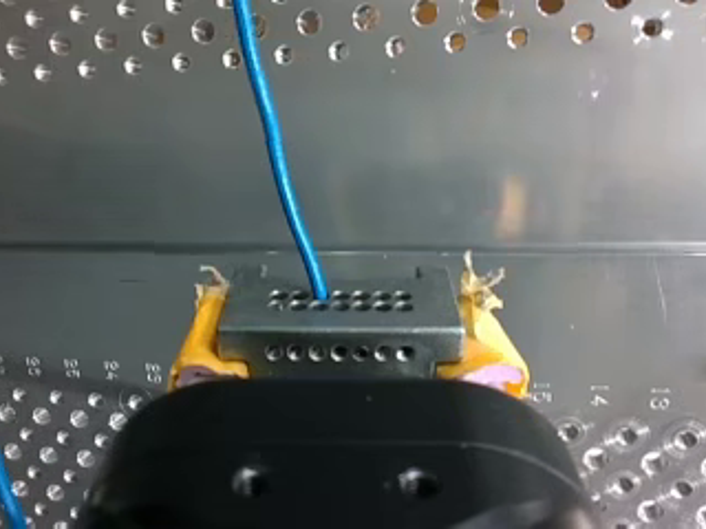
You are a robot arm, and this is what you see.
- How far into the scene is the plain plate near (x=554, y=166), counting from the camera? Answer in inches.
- I'd say 8.9 in.
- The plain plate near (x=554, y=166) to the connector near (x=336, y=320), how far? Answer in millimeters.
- Roughly 135 mm.
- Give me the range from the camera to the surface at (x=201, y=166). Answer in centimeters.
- It's roughly 25.5 cm from the lens.
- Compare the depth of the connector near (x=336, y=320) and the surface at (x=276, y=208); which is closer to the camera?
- It looks like the connector near (x=336, y=320) is nearer.
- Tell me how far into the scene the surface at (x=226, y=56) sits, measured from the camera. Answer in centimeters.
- About 24.3 cm from the camera.
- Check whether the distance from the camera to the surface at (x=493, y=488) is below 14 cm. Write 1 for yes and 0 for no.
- 1
